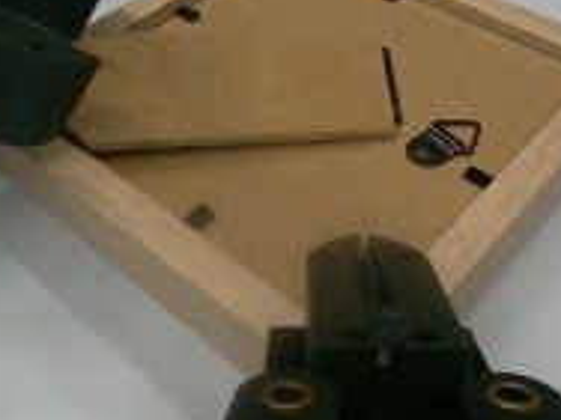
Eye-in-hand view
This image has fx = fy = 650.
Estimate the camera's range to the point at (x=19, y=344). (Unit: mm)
149mm
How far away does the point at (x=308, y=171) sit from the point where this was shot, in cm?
14.3cm
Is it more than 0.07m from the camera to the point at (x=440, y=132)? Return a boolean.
true
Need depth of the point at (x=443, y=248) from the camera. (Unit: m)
0.123m
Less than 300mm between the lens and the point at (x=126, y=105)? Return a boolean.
true
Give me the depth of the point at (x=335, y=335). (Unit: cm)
6.9cm
